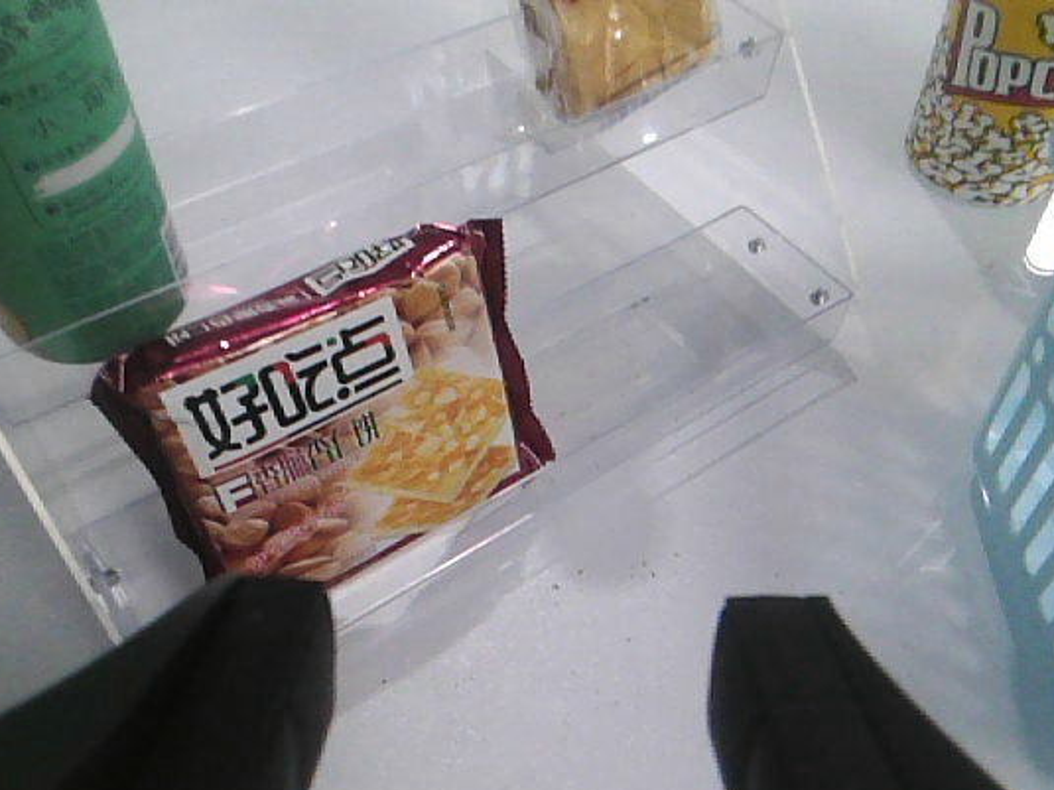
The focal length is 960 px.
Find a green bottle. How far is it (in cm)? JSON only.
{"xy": [30, 166], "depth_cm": 26.9}
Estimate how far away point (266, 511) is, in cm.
33.3
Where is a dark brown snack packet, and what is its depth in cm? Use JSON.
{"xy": [335, 414], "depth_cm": 33.0}
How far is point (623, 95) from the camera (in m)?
0.401
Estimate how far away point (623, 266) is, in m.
0.511
